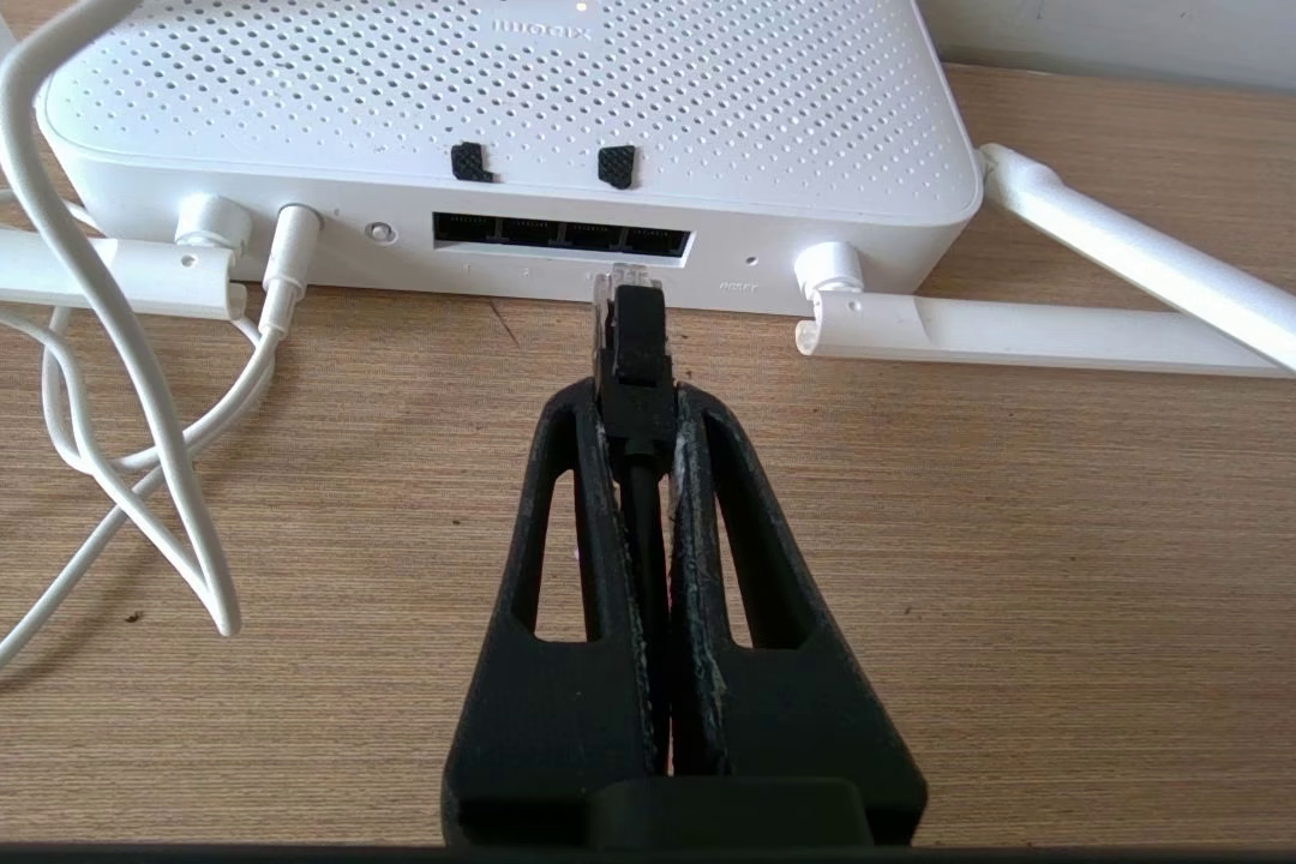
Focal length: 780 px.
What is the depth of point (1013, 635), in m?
0.150
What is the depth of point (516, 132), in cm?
15.8
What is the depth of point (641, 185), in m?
0.156
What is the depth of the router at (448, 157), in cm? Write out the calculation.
Actual span ≈ 19.0 cm
Endpoints: (58, 157), (977, 157)
Span in pixels = 977 - 58 = 919 px
Depth = focal length × actual span / span in pixels = 780 × 19.0 / 919 = 16.1 cm
